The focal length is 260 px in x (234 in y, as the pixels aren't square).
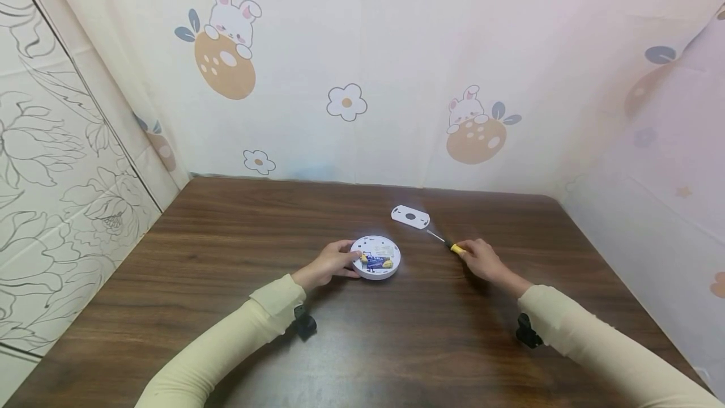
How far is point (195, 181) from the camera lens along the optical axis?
0.720 metres

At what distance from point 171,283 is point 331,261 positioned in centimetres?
30.7

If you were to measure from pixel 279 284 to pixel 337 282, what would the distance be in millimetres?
146

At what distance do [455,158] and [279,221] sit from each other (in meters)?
0.464

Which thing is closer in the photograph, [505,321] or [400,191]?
[505,321]

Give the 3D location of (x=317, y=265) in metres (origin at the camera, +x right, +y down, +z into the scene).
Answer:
(-0.057, 0.109, 0.424)

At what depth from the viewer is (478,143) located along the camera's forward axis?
2.056 feet

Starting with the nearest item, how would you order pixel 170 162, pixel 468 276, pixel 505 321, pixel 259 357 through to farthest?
pixel 259 357, pixel 505 321, pixel 468 276, pixel 170 162

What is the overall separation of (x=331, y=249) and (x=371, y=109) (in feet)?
1.131

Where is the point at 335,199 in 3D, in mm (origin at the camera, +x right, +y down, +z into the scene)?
(-45, -16, 684)

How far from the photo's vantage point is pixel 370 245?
529 mm

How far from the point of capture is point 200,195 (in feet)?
2.245

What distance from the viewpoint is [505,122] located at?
58.3 cm

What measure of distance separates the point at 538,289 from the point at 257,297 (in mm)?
410

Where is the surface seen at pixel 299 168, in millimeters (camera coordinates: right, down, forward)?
(-140, -105, 693)

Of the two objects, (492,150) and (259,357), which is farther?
(492,150)

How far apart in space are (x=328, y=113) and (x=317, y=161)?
14.1 centimetres

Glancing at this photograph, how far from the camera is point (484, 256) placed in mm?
478

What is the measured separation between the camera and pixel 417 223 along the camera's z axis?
0.626 meters

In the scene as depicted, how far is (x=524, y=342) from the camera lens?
41.9 centimetres

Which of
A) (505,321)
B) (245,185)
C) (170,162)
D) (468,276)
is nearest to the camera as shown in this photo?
(505,321)

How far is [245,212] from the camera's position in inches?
25.30

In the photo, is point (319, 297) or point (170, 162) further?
point (170, 162)
